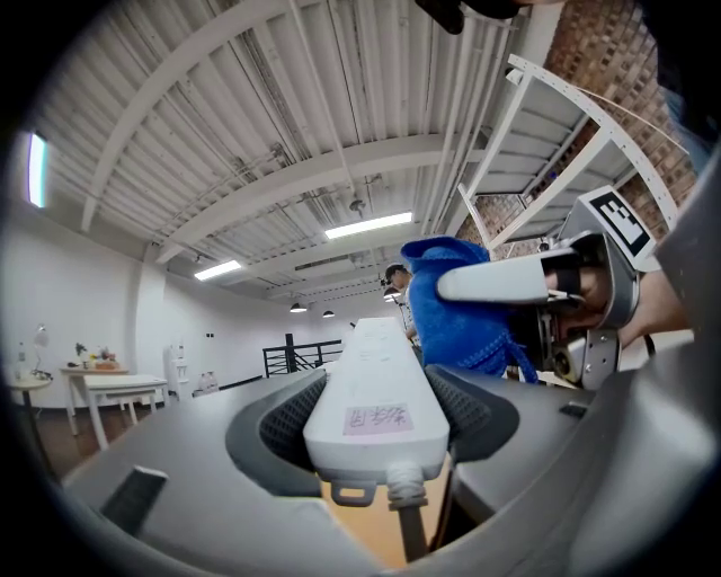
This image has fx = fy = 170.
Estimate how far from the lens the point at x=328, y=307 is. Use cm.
Maybe 470.2 cm.
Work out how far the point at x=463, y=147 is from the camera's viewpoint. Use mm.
Somewhere near 1330 mm.
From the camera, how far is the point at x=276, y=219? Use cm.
It's 226.5 cm away.
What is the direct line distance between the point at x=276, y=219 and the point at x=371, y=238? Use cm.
It comes to 164.3 cm.
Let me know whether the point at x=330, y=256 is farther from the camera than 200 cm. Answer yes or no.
Yes.
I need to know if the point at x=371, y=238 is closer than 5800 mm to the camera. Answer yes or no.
Yes.
